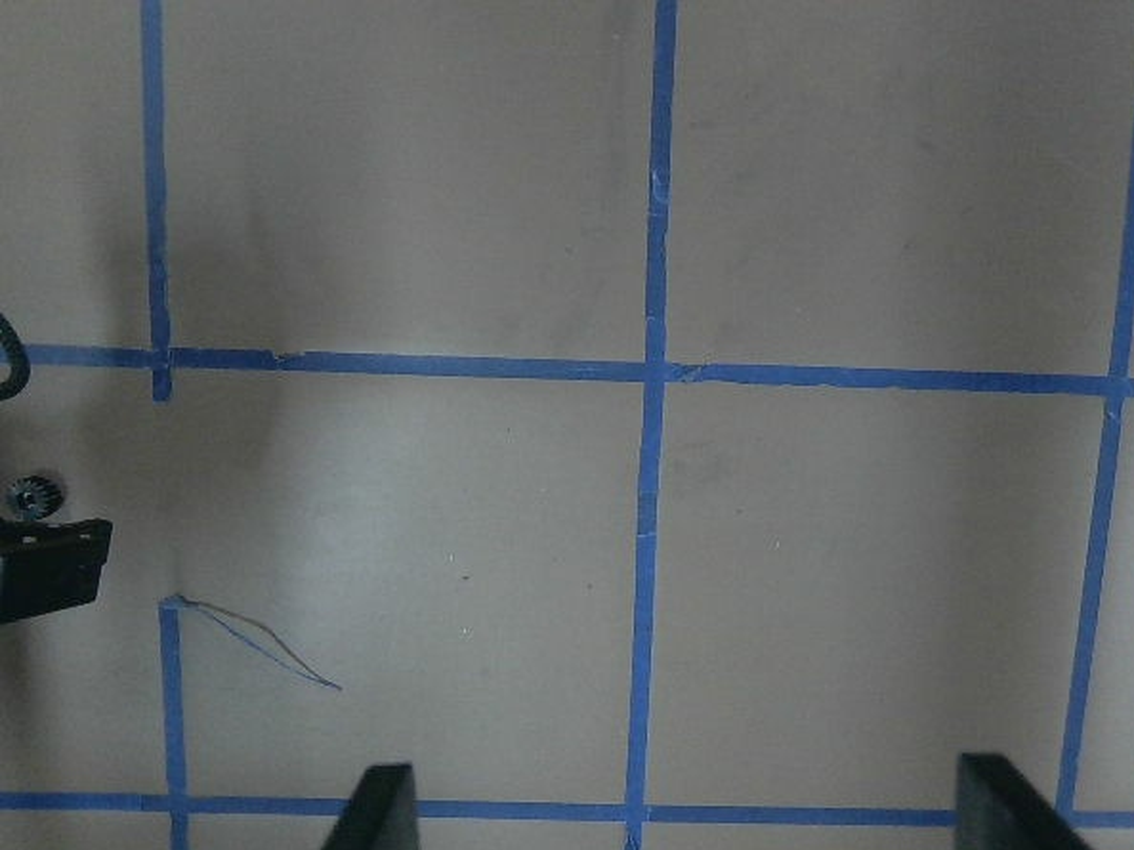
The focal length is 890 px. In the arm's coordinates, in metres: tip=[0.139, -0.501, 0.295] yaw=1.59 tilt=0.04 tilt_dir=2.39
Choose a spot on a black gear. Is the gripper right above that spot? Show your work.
Black gear: at (31, 497)
Going straight down, the gripper lands at: (625, 520)
Gap right in the image ~ -0.301 m
Gap up in the image ~ 0.022 m
Image right, in the arm's axes = (cos(yaw), sin(yaw)) = (cos(1.59), sin(1.59)) = (-0.019, 1.000)
Image up, in the arm's axes = (-sin(yaw), cos(yaw)) = (-1.000, -0.019)
Move = gap right * image right + gap up * image up = -0.301 * (-0.019, 1.000) + 0.022 * (-1.000, -0.019) = (-0.016, -0.301) m
Goal = tip + move = (0.139, -0.501) + (-0.016, -0.301) = (0.123, -0.802) m
Distance to move = sqrt((-0.016)**2 + (-0.301)**2) = 0.301 m
Lined up (within 0.02 m)? 0.301 >= 0.02, so no
